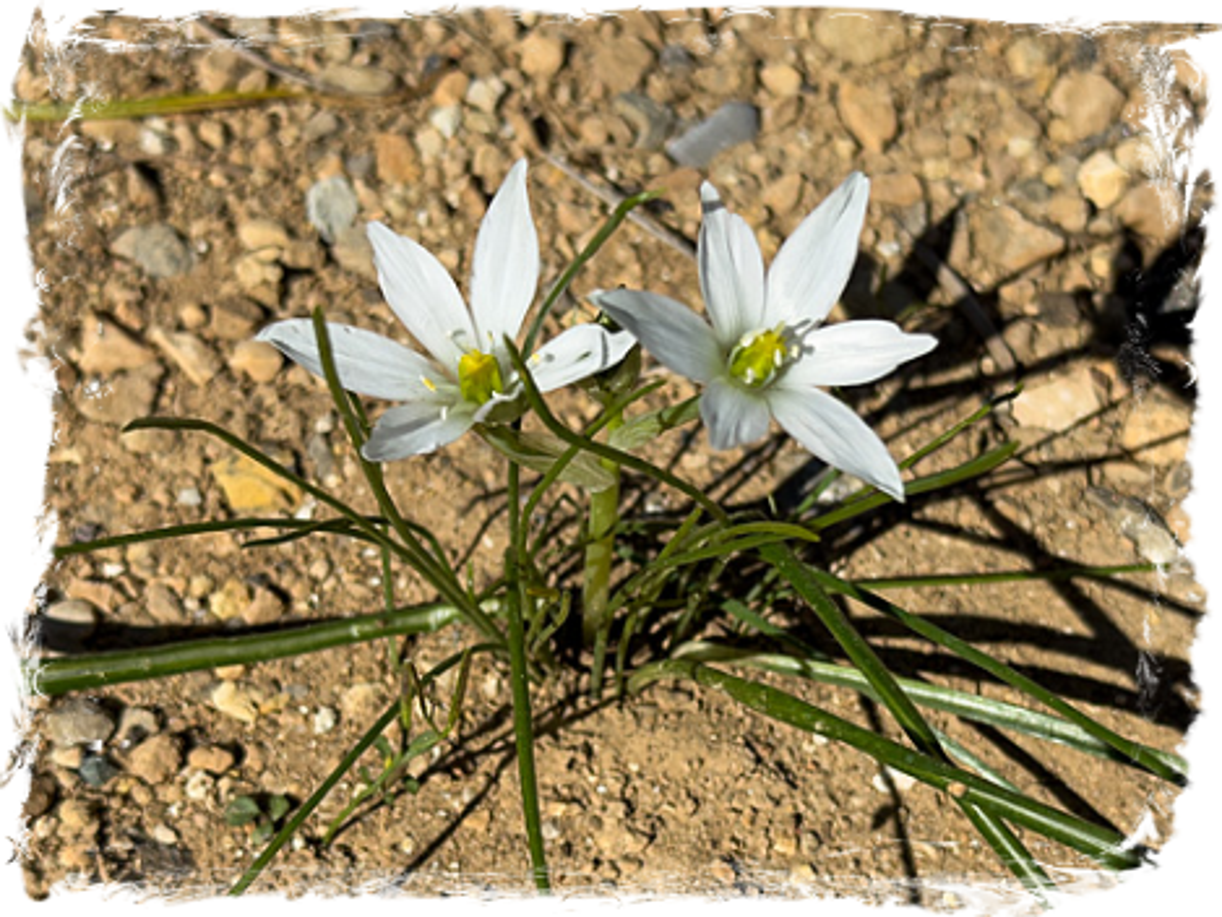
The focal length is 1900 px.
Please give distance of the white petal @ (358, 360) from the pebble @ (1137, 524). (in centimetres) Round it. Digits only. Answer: 10
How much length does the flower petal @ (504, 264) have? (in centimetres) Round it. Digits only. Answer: 2
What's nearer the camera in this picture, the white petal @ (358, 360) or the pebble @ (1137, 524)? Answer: white petal
